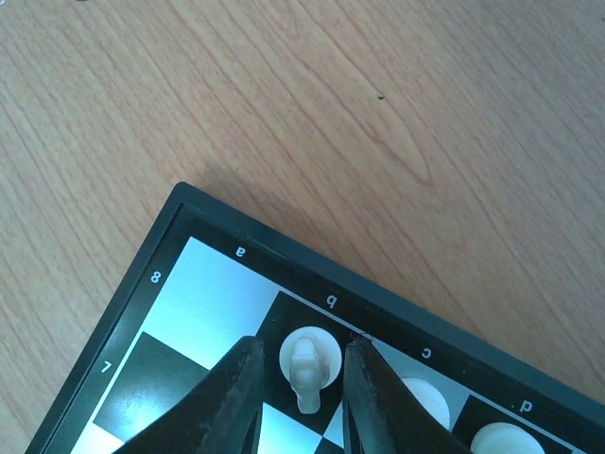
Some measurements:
lens-to-spot at (434, 207) distance = 12.9 centimetres
sensor-to-spot at (452, 158) distance = 13.1 centimetres
depth of the spot at (102, 255) = 13.4 centimetres
depth gap the spot at (74, 298) vs the spot at (474, 356) = 2.6 centimetres
distance camera to the spot at (82, 142) = 13.9 centimetres
